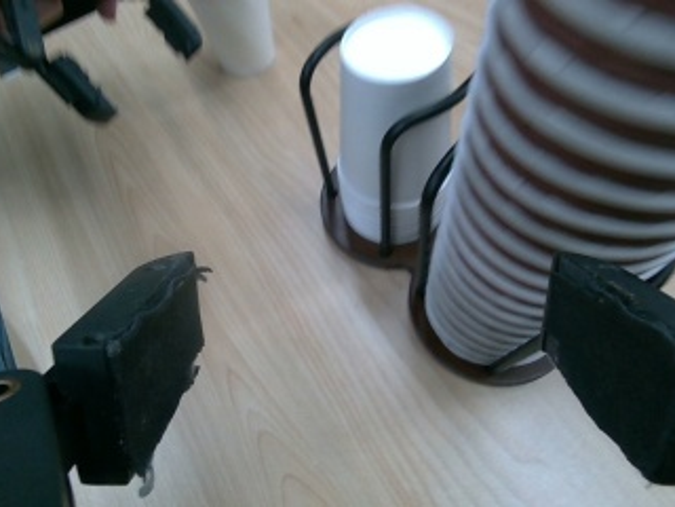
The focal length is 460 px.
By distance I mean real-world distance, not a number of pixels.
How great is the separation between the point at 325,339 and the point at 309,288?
40mm

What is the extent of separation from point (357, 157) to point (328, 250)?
9.2 centimetres

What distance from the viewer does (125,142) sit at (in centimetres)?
41.2

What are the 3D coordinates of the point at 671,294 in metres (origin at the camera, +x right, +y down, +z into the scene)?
(0.216, 0.027, 0.296)

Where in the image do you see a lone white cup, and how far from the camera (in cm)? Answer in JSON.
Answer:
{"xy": [237, 32], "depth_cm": 39.7}

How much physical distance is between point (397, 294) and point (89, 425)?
262 millimetres

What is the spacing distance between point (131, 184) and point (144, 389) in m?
0.357

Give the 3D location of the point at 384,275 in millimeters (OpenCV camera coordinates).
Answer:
(33, 16, 324)

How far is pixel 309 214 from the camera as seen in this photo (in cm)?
35.5

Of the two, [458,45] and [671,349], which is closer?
[671,349]

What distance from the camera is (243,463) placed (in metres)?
0.275

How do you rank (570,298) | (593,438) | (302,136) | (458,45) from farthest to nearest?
(458,45) → (302,136) → (593,438) → (570,298)

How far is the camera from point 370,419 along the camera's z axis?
279mm

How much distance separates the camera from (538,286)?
16.5 centimetres

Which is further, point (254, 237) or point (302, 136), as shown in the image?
point (302, 136)

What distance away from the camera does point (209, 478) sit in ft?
0.895

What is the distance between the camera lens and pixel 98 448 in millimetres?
67

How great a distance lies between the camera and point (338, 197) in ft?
1.136
